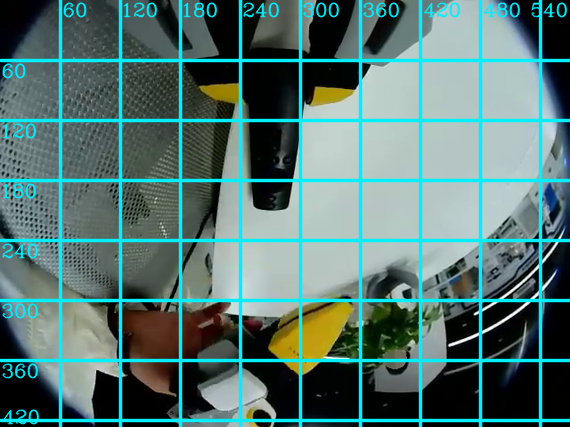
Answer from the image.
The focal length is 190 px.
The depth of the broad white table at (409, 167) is 16.9 centimeters.
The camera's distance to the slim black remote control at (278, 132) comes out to 11.6 centimeters.
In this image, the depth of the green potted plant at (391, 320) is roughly 39.3 centimeters.
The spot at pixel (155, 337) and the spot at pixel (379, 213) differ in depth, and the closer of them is the spot at pixel (155, 337).
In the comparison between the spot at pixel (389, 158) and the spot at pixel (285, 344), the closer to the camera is the spot at pixel (285, 344).
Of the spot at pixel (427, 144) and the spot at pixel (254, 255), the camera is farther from the spot at pixel (254, 255).
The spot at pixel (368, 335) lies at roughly 39.3 centimeters from the camera.
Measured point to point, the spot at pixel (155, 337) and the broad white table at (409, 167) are 28.3 centimeters apart.
